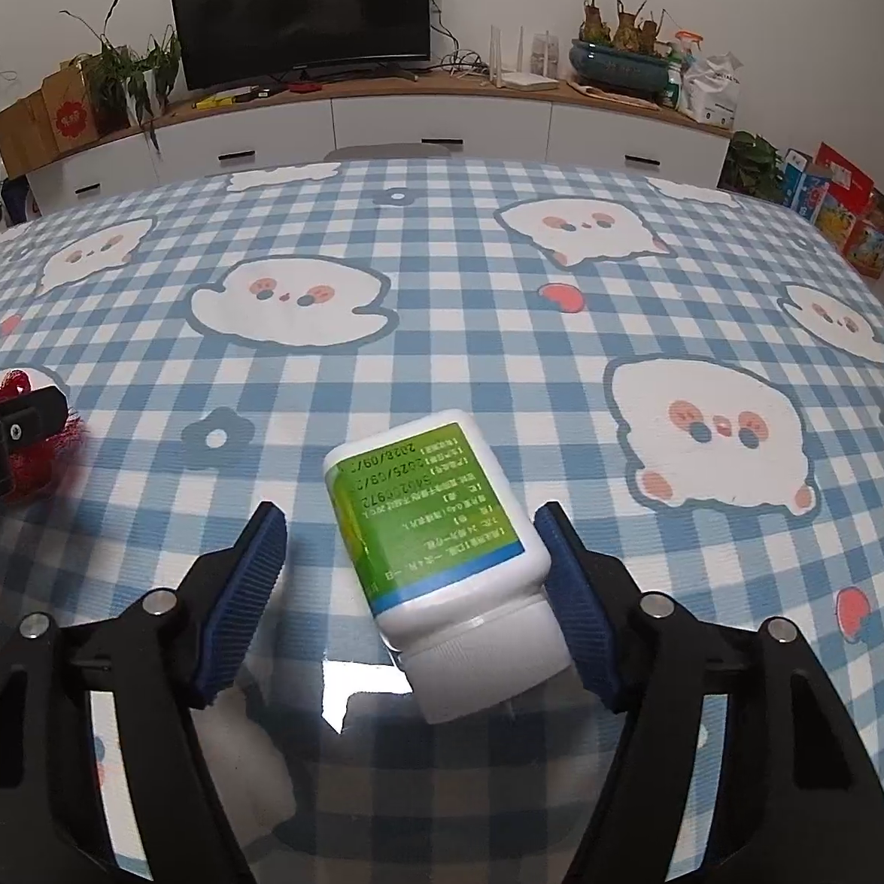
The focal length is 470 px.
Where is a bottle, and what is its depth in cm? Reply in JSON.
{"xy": [450, 559], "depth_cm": 8.9}
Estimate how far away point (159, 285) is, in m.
0.231
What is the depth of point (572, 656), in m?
0.079
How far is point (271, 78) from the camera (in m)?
1.081
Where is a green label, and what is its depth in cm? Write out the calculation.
Location: (421, 515)
Opposite edges: (345, 543), (489, 483)
Size in the image = √((489 - 345)² + (543 - 483)²) = 156 px
Real size ≈ 3.4 cm
Depth = focal length · real size / size in the image = 470 · 3.4 / 156 = 10.2 cm
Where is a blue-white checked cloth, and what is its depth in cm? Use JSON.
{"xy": [86, 552], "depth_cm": 12.8}
